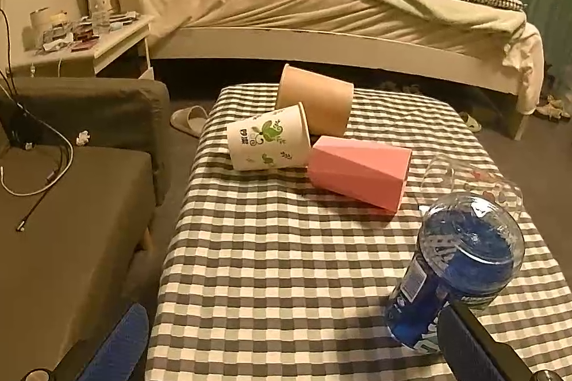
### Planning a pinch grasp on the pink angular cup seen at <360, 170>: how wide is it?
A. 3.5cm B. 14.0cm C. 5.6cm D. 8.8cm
C

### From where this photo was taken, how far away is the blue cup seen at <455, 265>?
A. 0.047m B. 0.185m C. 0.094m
B

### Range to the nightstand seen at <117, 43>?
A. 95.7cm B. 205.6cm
A

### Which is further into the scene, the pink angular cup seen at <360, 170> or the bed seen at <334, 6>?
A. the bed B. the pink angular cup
A

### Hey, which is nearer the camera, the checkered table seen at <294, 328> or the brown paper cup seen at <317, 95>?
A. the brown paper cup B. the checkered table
B

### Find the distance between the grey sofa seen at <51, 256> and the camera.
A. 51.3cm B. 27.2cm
A

